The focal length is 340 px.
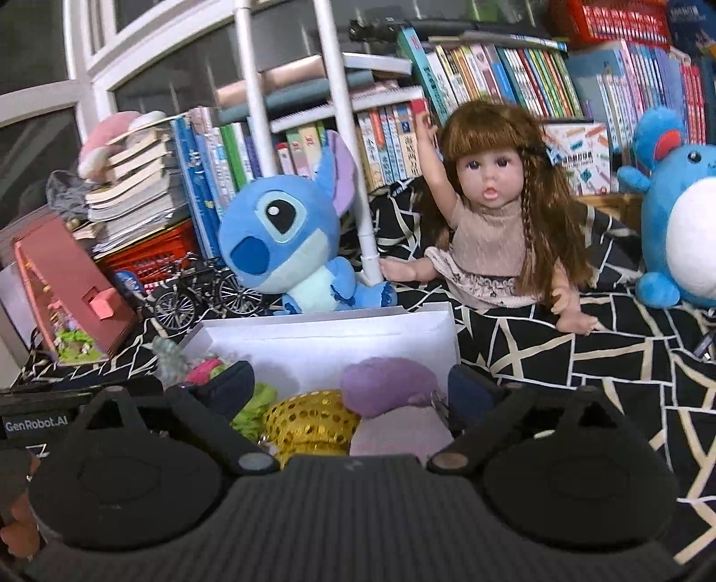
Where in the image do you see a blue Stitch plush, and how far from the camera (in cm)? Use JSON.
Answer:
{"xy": [291, 241], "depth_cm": 32.0}

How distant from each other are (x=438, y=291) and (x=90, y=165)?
582 mm

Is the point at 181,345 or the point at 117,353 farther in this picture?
the point at 117,353

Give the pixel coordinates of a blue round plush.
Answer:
[680, 210]

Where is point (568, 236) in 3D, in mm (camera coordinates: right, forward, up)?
(206, 270, 48)

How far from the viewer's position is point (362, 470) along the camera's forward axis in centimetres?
5.8

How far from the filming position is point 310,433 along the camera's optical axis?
21.2cm

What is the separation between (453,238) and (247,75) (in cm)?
33.4

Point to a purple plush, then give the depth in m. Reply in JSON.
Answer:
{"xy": [389, 385], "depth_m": 0.227}

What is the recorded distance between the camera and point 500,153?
0.879 feet

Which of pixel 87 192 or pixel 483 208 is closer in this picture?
pixel 483 208

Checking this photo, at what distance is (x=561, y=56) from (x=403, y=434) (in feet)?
1.71

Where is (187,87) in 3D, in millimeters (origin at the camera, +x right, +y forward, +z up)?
(-406, 632, 484)

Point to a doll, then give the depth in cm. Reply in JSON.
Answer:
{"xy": [496, 224], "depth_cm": 31.2}

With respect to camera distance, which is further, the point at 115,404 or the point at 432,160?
the point at 432,160

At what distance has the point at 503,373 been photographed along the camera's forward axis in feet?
0.85

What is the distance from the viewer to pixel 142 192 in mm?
407

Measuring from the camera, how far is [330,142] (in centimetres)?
35.2

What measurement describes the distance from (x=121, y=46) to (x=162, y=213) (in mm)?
536

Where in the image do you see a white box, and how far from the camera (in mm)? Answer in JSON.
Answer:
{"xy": [322, 344], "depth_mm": 339}

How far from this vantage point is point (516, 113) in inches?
10.05

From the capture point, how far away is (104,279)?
457 mm
